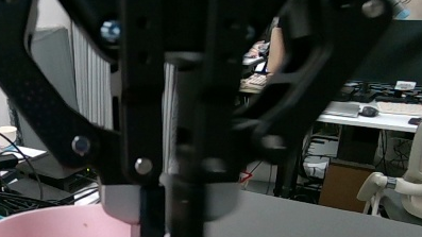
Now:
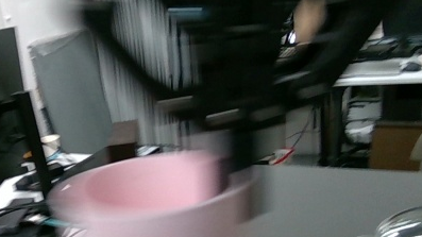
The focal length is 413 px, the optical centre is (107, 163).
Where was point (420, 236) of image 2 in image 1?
out of view
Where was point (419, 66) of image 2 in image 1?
[376, 111]
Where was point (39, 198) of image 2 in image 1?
out of view
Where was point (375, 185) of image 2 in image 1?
[314, 219]
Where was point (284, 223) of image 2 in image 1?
out of view
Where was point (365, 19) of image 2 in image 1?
moved
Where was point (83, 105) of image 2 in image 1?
hidden
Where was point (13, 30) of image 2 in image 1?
out of view
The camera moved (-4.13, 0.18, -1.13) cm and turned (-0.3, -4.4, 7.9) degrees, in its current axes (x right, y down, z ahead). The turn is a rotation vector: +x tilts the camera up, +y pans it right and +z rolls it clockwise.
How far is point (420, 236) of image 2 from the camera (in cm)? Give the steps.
Same point in image 1: out of view, so can't triangulate
Estimated depth ~ 50.0 cm
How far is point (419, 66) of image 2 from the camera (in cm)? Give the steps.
Same point in image 1: (376, 111)
Lens distortion: small
With the camera's turn undone = (376, 111) rotated by (0.3, 4.4, -7.9) degrees = (413, 65)
Disparity in x = 413 - 419 = -6 px, too small to triangulate
Estimated depth ~ 185.5 cm
